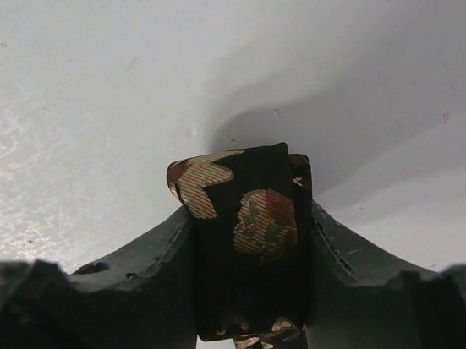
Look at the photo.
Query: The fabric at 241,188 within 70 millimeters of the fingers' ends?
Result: yes
